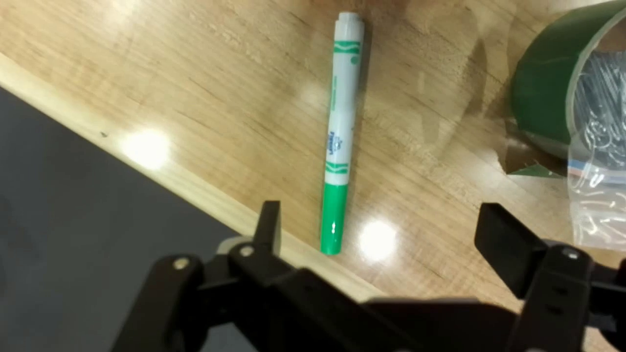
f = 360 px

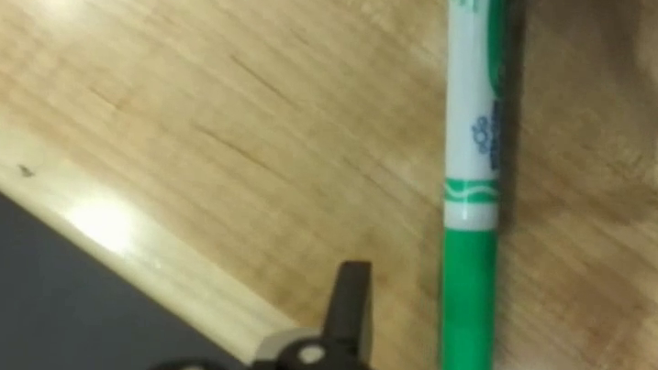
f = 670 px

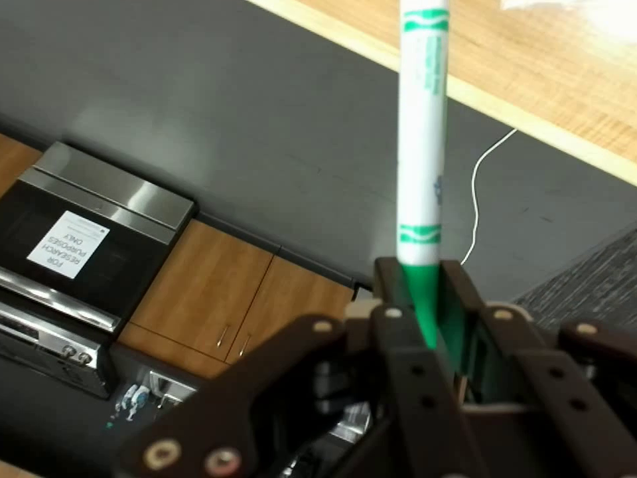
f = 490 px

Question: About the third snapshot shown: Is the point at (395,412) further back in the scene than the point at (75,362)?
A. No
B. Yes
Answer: A

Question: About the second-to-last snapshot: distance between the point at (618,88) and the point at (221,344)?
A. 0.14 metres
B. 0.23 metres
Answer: A

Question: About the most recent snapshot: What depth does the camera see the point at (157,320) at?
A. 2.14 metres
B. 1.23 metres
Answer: A

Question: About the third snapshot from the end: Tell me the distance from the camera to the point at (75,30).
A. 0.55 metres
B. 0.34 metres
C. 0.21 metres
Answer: C

